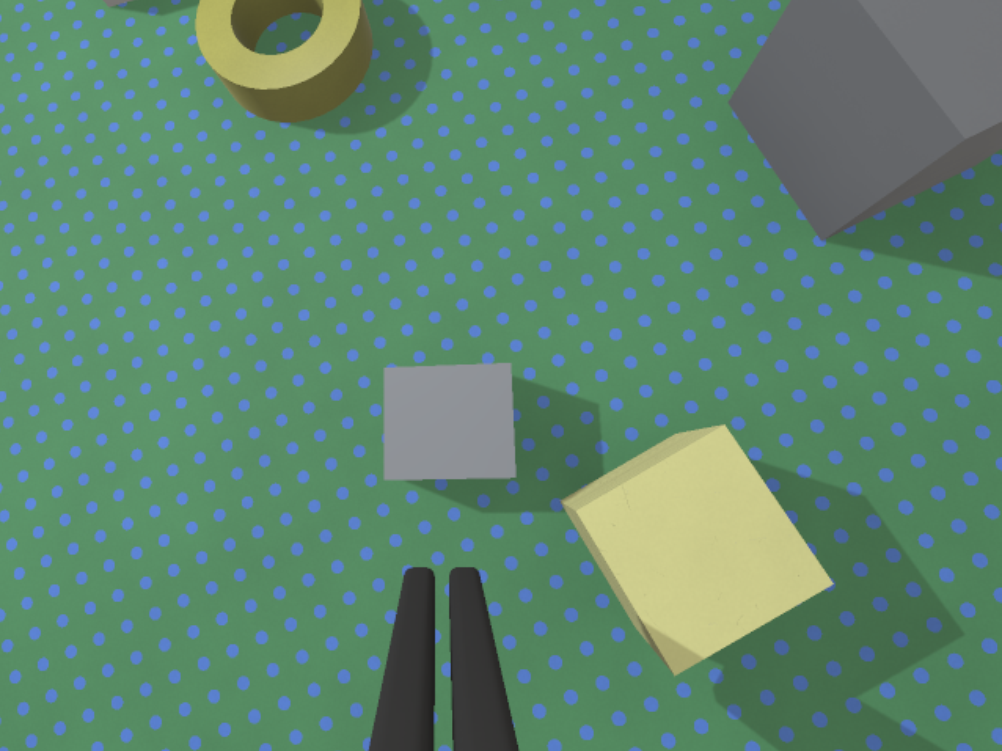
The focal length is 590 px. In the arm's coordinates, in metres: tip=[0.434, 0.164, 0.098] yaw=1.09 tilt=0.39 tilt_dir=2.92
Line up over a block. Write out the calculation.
Block: at (449, 421)
Going straight down, the gripper lands at: (463, 551)
Error right in the image ≈ -0.002 m
Error up in the image ≈ 0.038 m
Image right, in the arm's axes = (cos(yaw), sin(yaw)) = (cos(1.09), sin(1.09)) = (0.462, 0.887)
Image up, in the arm's axes = (-sin(yaw), cos(yaw)) = (-0.887, 0.462)
Move = error right × image right + error up × image up = -0.002 × (0.462, 0.887) + 0.038 × (-0.887, 0.462) = (-0.035, 0.016) m
Goal = tip + move = (0.434, 0.164) + (-0.035, 0.016) = (0.399, 0.180) m
Distance to move = √((-0.035)² + 0.016²) = 0.038 m
Lined up already (within 0.02 m)? 0.038 ≥ 0.02, so no
